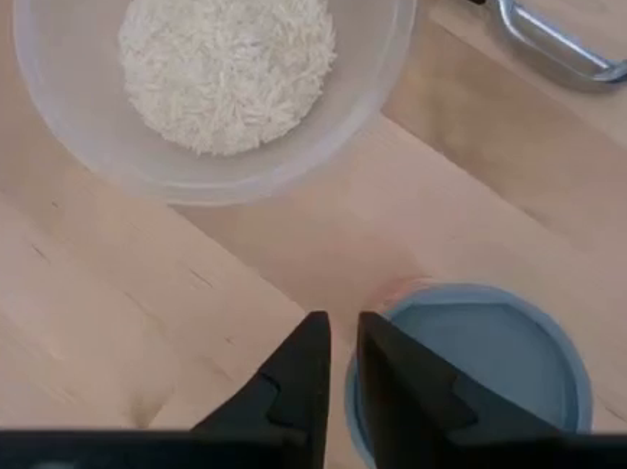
(1) How much should the claw move across and up or down to aim at the thin silver utensil near (559, 44)? [centimeters]
Solution: Right by 9.9 cm and up by 6.9 cm
(2) If the end effector travels 30 cm straight along where it's pointed, does it stop short of the thin silver utensil near (559, 44)?
Solution: No
